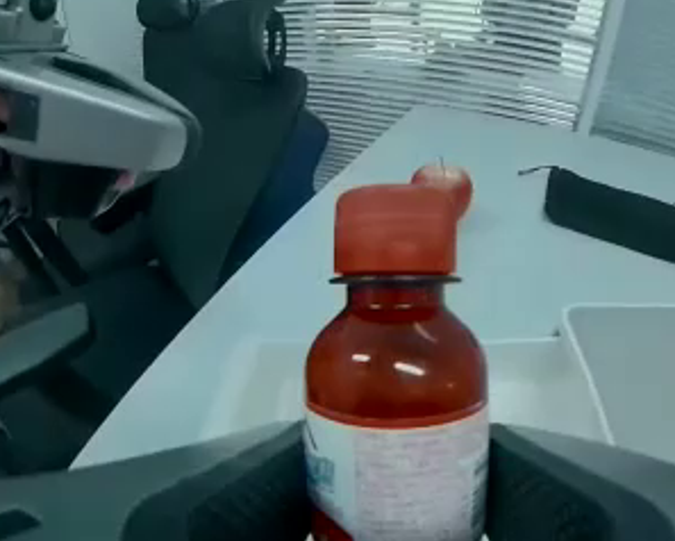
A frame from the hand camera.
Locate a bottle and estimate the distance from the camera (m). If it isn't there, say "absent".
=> column 394, row 442, 0.065m
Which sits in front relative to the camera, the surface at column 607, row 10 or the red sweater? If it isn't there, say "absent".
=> absent
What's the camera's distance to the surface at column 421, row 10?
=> 0.681m
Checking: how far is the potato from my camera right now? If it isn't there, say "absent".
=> absent
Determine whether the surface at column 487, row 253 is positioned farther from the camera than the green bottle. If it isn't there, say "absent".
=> absent
